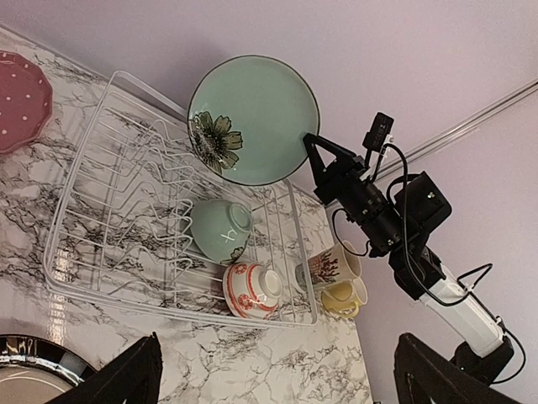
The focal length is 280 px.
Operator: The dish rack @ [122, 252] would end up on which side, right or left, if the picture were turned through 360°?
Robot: left
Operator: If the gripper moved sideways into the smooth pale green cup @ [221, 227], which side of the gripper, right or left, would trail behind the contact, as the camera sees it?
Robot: right
